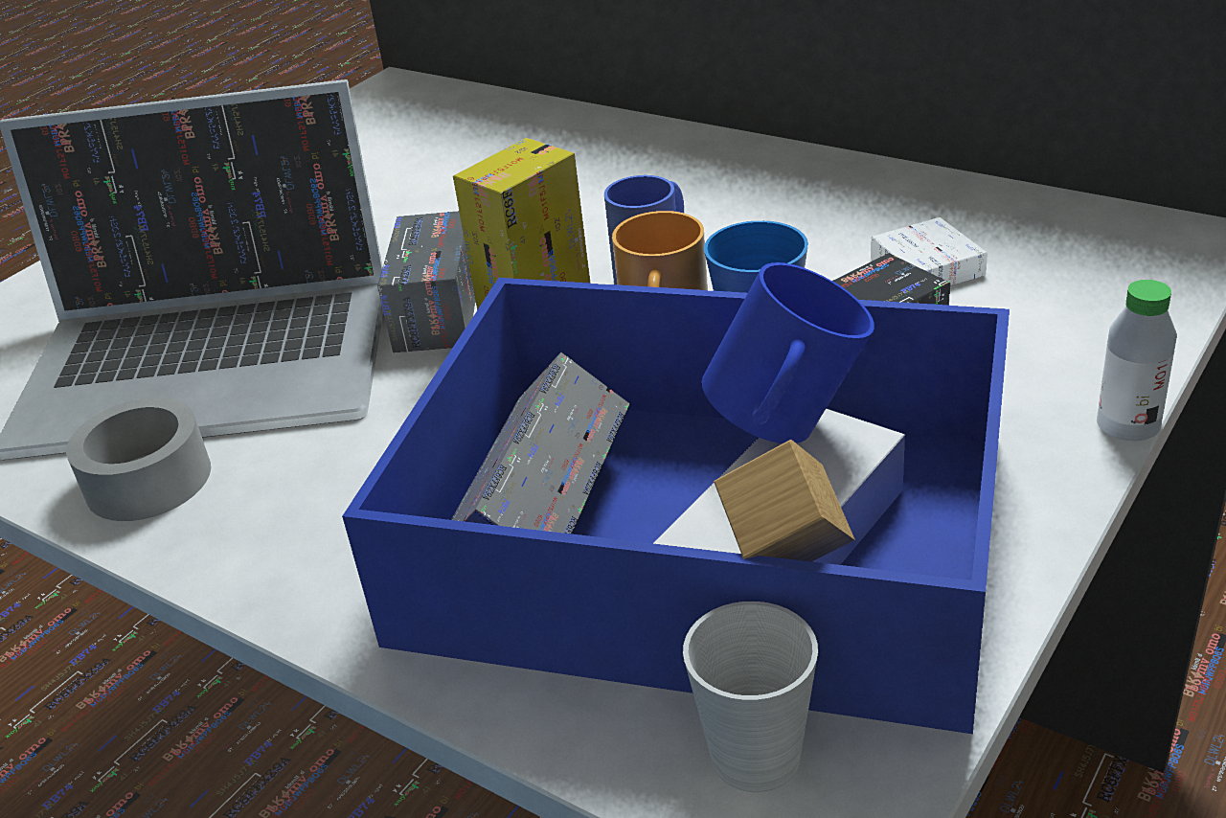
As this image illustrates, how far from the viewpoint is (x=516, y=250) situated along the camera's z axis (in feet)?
3.782

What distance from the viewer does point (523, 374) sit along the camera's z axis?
113.4 cm

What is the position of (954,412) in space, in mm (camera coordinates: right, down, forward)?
(264, 3, 1038)

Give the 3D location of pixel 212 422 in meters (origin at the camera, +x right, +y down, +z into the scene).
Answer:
(-0.345, 0.012, 1.154)

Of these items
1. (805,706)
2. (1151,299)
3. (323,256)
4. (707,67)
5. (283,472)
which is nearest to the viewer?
(805,706)

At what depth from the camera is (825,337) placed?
904mm

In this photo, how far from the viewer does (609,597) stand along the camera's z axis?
0.838 metres

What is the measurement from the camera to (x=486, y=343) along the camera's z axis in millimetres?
1054

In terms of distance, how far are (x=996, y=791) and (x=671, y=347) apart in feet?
3.149

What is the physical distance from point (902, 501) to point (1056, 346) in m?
0.251

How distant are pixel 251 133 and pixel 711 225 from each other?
46.1cm

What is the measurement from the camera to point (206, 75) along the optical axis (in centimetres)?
411.3

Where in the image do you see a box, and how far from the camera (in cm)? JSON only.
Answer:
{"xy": [426, 283], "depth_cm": 119.4}

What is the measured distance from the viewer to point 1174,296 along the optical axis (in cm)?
118.9

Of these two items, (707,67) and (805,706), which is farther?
(707,67)

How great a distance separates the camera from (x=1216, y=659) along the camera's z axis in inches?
73.60

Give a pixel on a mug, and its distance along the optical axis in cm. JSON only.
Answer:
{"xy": [786, 352], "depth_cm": 91.3}

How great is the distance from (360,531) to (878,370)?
0.419 m

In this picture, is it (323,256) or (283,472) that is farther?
(323,256)
